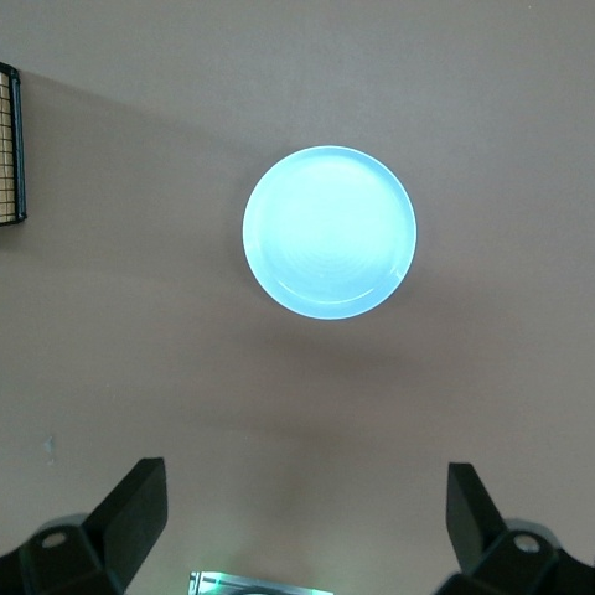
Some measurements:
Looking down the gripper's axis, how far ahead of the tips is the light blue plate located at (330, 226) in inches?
Approx. 14.7 inches.

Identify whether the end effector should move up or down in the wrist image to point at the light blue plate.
Up.

